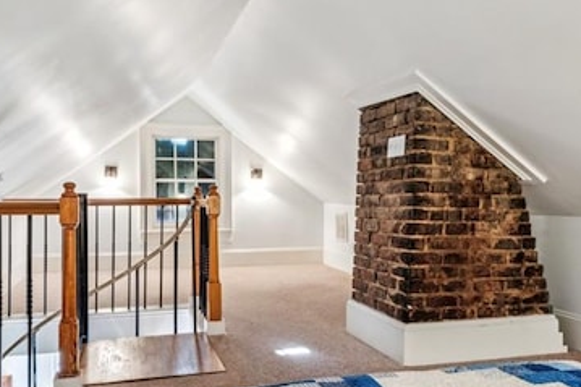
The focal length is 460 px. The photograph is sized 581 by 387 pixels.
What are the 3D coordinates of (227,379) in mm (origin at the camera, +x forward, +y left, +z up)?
(2408, 349, -1012)

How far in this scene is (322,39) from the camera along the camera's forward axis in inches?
123

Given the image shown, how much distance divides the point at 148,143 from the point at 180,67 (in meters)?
2.53

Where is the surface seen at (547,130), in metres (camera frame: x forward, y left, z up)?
(2.65, -1.34, 0.32)

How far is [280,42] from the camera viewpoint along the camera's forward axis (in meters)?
3.51

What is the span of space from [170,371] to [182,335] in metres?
0.66

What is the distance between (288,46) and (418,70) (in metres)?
1.10

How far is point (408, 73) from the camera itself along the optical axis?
2.83 m

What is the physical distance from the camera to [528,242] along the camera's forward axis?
3229 millimetres

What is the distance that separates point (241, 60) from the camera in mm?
4206

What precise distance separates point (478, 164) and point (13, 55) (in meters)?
2.64

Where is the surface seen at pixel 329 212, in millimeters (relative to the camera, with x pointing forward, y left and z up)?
(6711, -518, -296)

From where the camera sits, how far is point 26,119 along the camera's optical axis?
2.20m

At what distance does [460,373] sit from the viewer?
4.18 feet

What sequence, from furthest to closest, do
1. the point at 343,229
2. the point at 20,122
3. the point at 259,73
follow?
the point at 343,229 > the point at 259,73 > the point at 20,122

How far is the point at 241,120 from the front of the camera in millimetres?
5734

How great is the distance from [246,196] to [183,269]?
1.38 m

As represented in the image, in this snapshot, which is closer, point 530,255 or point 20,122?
point 20,122

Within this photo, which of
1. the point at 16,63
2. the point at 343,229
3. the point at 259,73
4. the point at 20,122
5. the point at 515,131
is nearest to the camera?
the point at 16,63

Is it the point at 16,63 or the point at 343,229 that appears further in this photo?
the point at 343,229

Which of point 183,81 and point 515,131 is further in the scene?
point 183,81

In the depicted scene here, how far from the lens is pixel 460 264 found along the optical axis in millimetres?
3000

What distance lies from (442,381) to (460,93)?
196 centimetres
